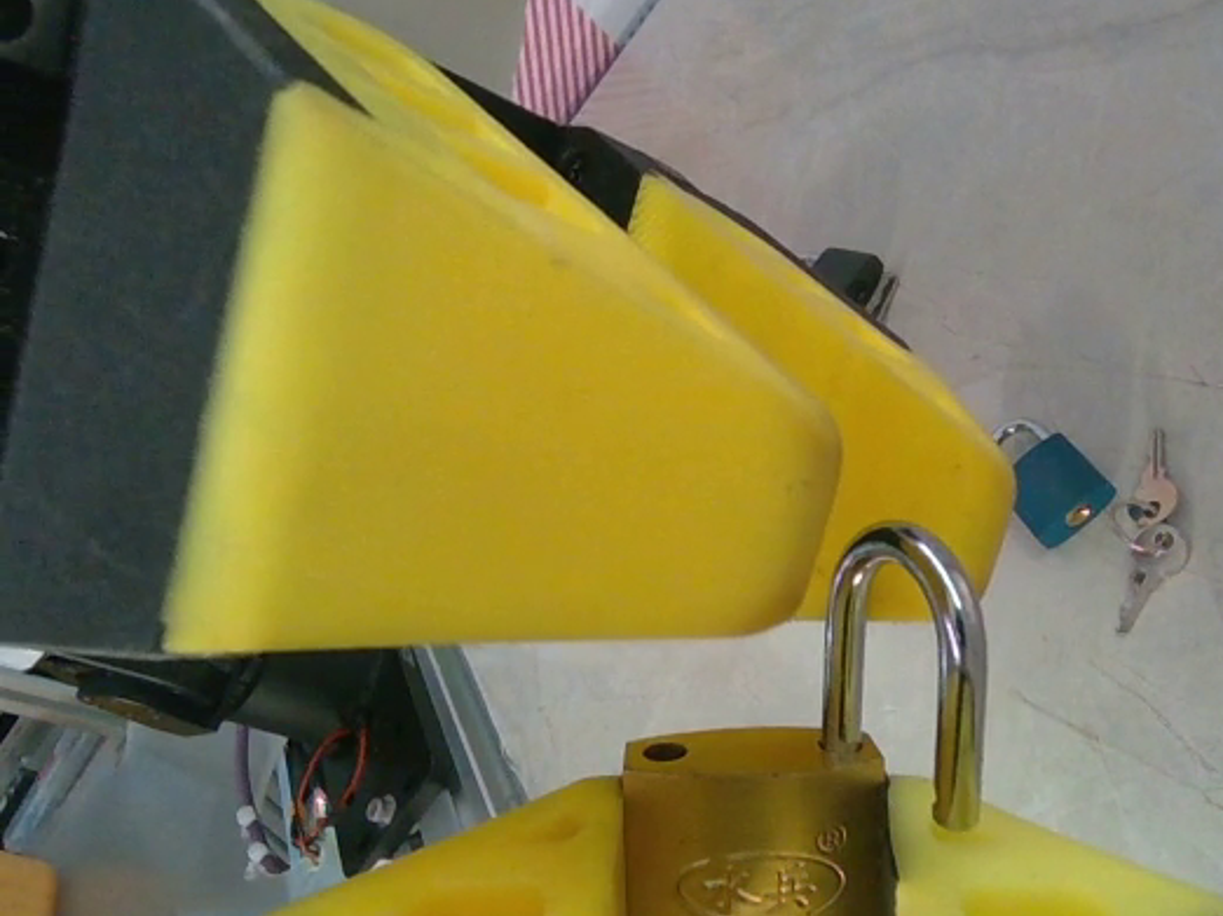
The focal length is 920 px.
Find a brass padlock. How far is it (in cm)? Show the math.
Pixel: (757, 830)
Opposite edges: (624, 769), (978, 769)
Size in pixels = 978 − 624 = 354 px
Physical size ≈ 3.2 cm
Distance = focal length × physical size / size in pixels = 920 × 3.2 / 354 = 8.3 cm
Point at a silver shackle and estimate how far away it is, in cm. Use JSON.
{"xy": [903, 544], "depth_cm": 8.3}
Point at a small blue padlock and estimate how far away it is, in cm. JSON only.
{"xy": [1064, 493], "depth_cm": 25.1}
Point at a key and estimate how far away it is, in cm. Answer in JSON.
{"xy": [1158, 549], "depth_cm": 23.7}
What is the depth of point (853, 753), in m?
0.09
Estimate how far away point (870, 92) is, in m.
0.42
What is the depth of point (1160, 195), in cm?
28.7
